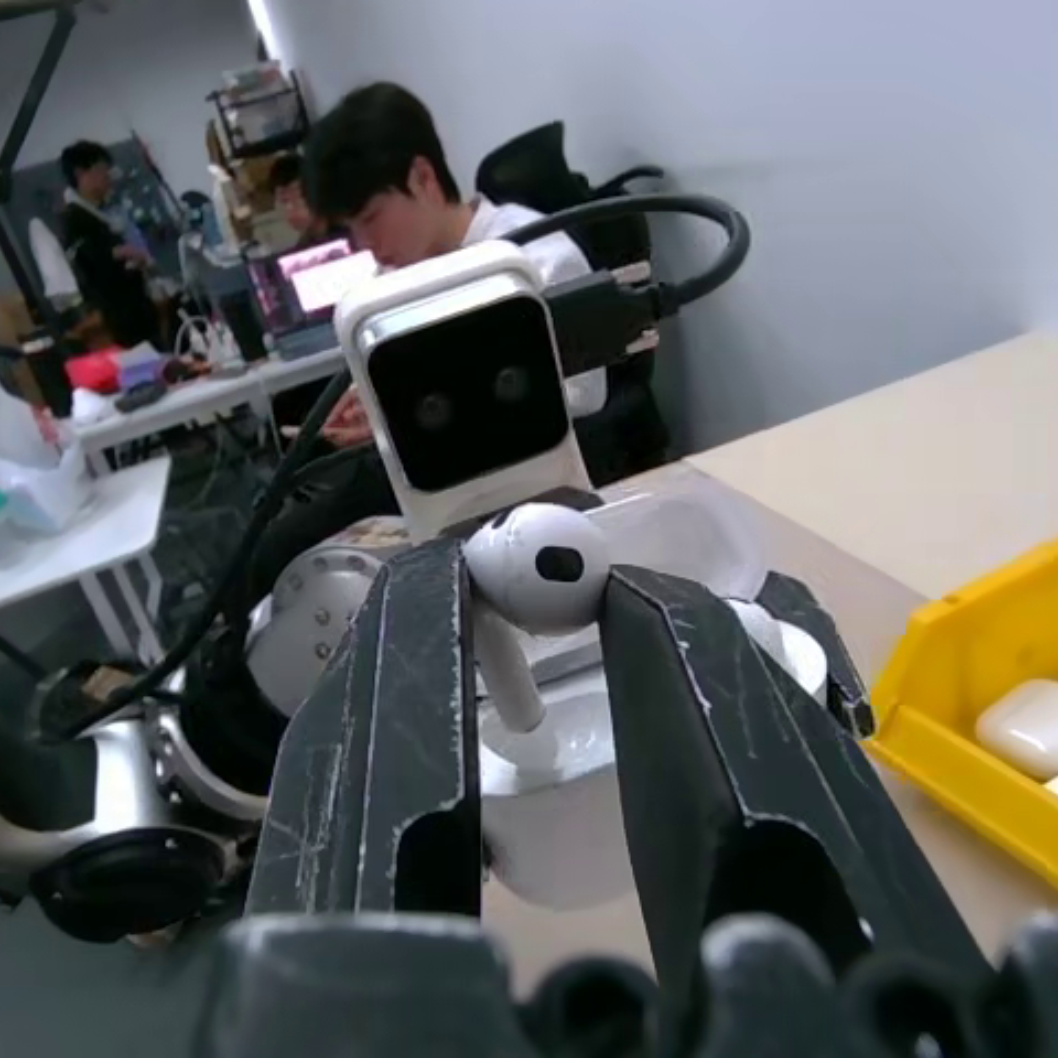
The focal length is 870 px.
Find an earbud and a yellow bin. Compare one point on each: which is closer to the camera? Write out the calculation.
Earbud: at (538, 560), depth ≈ 9.5 cm
Yellow bin: at (1015, 627), depth ≈ 38.7 cm
Depths: 9.5 < 38.7
Closer: earbud
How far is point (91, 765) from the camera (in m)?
0.318
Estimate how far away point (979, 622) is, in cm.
37.9
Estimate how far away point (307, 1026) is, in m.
0.044
